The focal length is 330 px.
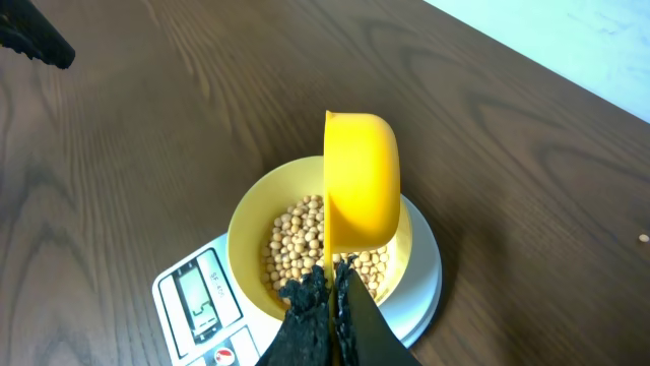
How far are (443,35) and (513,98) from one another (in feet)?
0.457

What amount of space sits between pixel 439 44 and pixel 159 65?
0.393 meters

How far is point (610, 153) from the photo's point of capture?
317 mm

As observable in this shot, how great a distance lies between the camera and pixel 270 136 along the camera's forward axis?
0.375 meters

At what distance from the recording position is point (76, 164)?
38.4 cm

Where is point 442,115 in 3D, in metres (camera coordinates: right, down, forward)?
(0.134, -0.073, 0.365)

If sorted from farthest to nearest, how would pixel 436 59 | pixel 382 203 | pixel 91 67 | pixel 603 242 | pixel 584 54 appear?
1. pixel 91 67
2. pixel 436 59
3. pixel 584 54
4. pixel 603 242
5. pixel 382 203

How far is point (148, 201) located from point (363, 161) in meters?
0.298

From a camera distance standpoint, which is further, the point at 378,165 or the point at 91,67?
the point at 91,67

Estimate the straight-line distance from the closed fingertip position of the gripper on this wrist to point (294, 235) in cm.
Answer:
15.4

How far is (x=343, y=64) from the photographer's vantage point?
432mm

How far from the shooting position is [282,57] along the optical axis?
45.5 cm

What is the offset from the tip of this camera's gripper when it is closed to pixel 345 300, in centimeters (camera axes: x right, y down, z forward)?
(0.6, -0.7, -1.8)

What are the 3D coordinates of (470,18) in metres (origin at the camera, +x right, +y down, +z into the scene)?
(0.203, -0.221, 0.445)

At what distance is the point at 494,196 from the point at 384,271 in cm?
14.5

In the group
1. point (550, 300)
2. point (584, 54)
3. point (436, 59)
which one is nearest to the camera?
point (550, 300)

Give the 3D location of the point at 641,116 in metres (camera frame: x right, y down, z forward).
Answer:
(0.327, -0.066, 0.335)

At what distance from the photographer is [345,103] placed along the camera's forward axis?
39.3 centimetres

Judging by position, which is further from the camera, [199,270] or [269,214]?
[199,270]

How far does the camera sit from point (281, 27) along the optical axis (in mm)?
496

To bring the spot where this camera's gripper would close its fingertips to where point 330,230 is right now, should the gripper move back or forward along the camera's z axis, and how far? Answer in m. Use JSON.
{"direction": "forward", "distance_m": 0.020}

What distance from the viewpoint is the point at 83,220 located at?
13.34 inches

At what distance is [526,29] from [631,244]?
0.857ft

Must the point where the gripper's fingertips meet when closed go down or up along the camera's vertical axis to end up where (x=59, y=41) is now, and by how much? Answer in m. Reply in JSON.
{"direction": "up", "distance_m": 0.107}

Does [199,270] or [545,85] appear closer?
[199,270]

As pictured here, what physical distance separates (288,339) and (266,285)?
17.5 cm

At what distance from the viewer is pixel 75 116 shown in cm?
43.3
